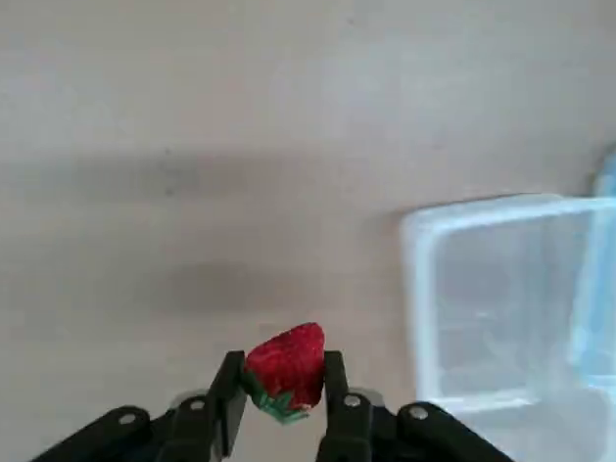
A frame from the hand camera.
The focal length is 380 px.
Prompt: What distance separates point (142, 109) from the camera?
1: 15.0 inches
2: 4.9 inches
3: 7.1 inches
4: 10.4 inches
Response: 4

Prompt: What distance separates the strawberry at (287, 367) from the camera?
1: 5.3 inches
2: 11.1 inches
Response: 1

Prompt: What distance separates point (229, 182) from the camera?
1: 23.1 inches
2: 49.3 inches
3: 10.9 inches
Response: 3

